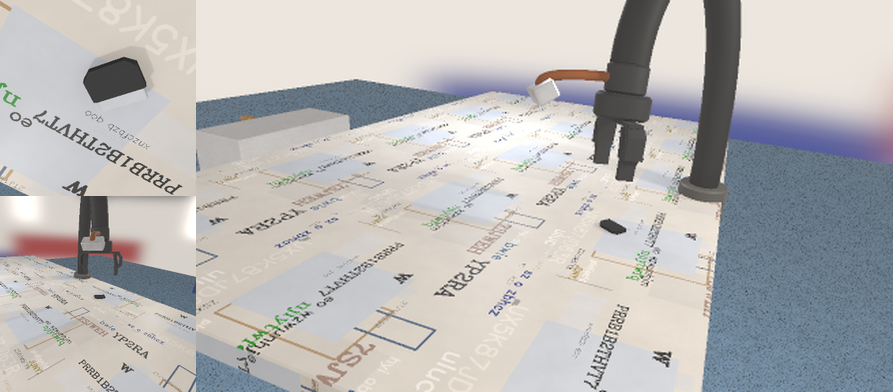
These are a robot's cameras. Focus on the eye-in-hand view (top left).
What's the camera's distance to the plug at (115, 83)? Tell me briefly. That's 0.216 metres.
How much larger is the depth of the point at (189, 152) than that of the point at (18, 53)? Tell me briefly. Depth difference is 0.040 metres.
How much distance separates the camera from the point at (130, 102)? Tell me briefly. Depth: 0.225 metres.
Tell which is farther away: the point at (133, 31) or the point at (161, 182). Tell me briefly. That would be the point at (161, 182).
How much is the distance from the point at (115, 174) to the plug at (115, 83)? Tell me briefly. Approximately 0.096 metres.
Find the distance between the point at (161, 182) and the point at (189, 152). Tell me briefly. Just about 0.040 metres.
Less than 0.2 metres between the lens and the point at (115, 174)? Yes or no? No.
